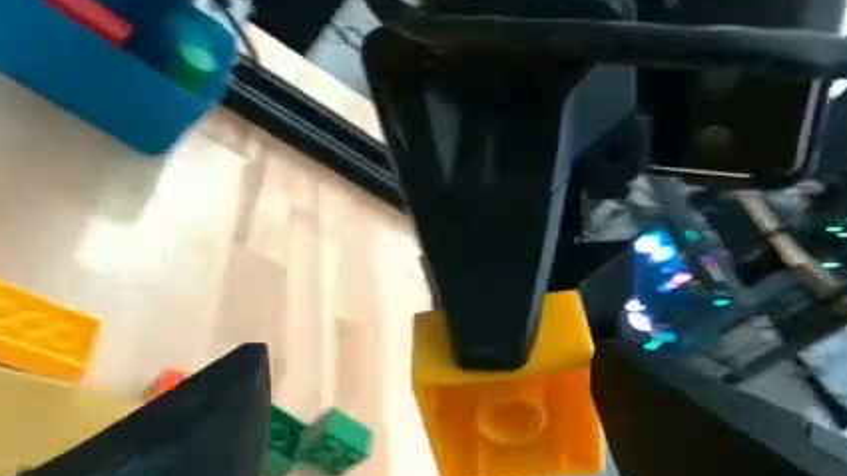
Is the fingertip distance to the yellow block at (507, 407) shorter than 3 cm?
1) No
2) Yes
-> 2)
